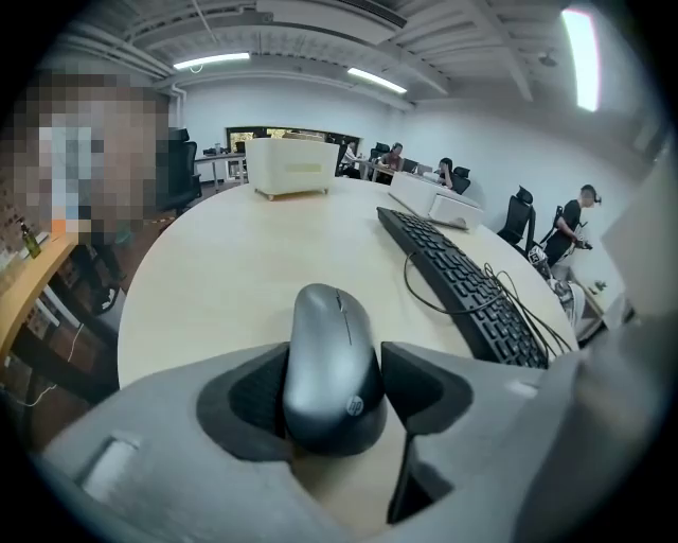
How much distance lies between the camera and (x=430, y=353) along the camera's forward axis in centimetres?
6.5

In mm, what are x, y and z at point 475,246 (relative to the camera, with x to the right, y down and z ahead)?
(328, -49, 313)

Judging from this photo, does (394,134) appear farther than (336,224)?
Yes

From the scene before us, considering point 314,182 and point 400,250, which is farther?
point 314,182

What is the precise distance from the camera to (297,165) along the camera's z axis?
0.30 meters

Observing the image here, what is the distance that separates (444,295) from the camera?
0.484 feet

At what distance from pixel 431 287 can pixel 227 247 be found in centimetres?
25.3

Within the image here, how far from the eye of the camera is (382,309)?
14.0cm

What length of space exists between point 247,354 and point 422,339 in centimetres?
12.7

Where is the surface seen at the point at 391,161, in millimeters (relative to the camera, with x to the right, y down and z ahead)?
(955, -1881, 2475)

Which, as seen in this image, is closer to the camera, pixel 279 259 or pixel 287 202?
pixel 279 259

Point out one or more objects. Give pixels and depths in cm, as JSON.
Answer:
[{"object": "mouse", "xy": [331, 366], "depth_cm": 7.1}]

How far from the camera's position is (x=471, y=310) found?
0.12m

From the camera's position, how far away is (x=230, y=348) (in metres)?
0.09

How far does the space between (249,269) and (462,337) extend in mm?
222

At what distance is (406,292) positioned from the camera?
16.2 centimetres

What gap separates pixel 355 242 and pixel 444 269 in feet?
0.40

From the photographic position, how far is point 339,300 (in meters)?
0.10
